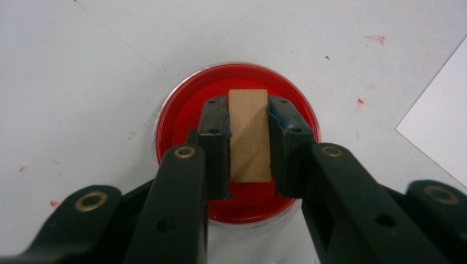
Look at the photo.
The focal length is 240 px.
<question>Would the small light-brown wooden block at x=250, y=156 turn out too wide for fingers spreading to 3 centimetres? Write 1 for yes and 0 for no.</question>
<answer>0</answer>
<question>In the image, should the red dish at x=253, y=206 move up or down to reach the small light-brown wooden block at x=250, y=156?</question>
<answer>Up</answer>
